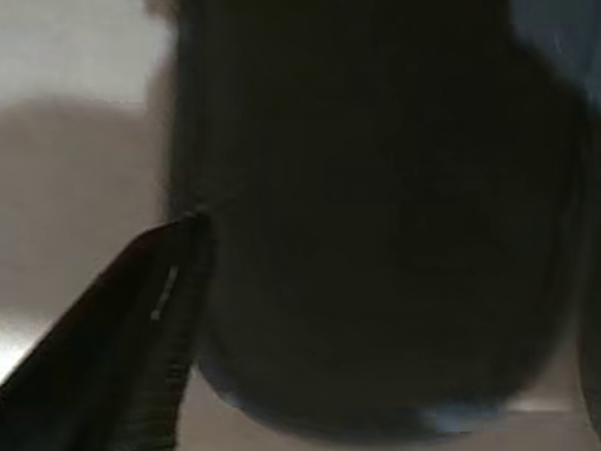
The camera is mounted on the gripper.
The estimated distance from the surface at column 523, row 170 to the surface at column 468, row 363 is 4.1 cm.
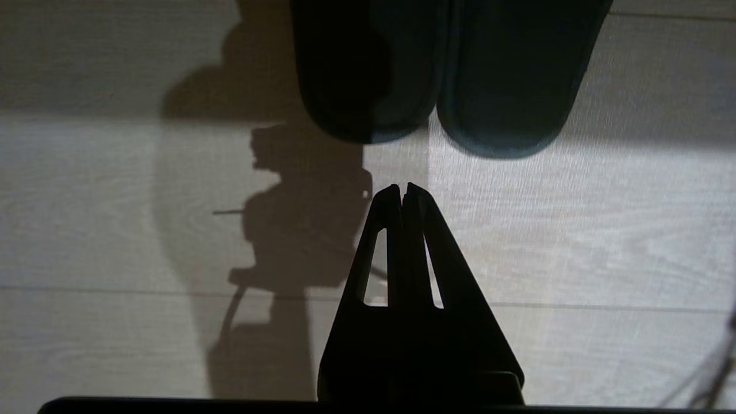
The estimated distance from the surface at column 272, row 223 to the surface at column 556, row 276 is 20.0 cm.
